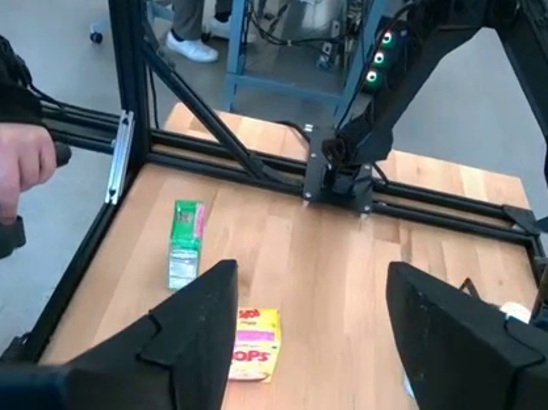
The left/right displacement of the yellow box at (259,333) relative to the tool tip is 30 millimetres to the left.
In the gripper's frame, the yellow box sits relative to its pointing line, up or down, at 234 millimetres down.
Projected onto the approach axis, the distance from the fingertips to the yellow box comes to 289 millimetres.
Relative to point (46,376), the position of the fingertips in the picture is higher.
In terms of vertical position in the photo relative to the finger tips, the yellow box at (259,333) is further down.
